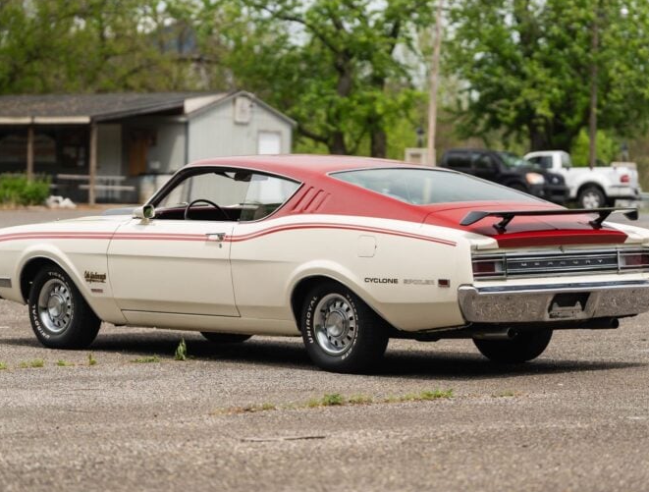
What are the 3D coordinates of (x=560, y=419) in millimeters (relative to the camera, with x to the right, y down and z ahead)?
(1132, 835, 7511)

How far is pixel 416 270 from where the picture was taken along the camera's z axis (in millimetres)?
9218

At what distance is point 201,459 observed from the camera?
6324mm

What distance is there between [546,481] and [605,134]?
59.0 meters

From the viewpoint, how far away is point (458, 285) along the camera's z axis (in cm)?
905

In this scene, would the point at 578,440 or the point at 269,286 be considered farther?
the point at 269,286

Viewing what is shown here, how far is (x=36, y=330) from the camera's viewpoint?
37.8ft

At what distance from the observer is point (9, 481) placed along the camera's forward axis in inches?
232

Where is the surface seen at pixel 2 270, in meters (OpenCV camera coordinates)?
(-2.43, 0.18, 11.79)

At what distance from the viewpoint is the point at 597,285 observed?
9638 mm

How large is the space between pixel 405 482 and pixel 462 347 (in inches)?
241

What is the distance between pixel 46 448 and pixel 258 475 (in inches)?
44.8

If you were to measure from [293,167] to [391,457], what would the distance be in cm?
422

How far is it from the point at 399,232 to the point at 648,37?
49650mm

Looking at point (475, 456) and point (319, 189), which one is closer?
point (475, 456)

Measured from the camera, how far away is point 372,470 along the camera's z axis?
605 cm

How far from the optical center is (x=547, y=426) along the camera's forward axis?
727 cm

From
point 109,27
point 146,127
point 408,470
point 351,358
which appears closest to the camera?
point 408,470

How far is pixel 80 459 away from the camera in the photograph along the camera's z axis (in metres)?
6.34

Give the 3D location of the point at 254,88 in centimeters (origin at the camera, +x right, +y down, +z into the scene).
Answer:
(-282, -637, 6337)

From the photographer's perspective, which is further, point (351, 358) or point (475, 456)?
point (351, 358)

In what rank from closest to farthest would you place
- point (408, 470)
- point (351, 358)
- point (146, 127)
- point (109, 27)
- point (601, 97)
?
point (408, 470) → point (351, 358) → point (146, 127) → point (601, 97) → point (109, 27)

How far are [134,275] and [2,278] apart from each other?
1.43m
